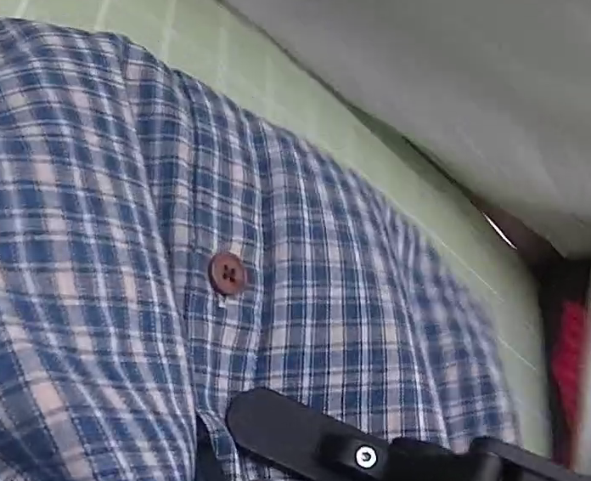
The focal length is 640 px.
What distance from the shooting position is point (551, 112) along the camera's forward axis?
433mm

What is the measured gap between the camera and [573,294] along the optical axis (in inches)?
24.03

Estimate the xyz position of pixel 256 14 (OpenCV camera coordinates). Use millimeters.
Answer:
(-21, -149, 401)

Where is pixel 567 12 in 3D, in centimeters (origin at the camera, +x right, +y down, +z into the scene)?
(17.2, -13.8, 34.3)

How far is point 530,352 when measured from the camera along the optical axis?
2.030 feet

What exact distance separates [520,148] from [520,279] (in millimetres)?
222

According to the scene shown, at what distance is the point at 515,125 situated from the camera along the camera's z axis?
1.504ft

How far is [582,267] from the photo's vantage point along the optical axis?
613mm

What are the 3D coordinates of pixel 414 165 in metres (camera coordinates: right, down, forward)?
(0.109, -0.067, 0.559)

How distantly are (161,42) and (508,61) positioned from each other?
227mm

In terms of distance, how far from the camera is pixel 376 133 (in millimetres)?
521

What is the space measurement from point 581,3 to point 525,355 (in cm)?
37.9

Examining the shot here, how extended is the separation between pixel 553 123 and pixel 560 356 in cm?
26.2

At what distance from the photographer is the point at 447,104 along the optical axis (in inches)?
18.06

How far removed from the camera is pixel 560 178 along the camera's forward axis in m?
0.496

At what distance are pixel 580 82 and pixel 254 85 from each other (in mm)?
227

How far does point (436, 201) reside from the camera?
568 millimetres
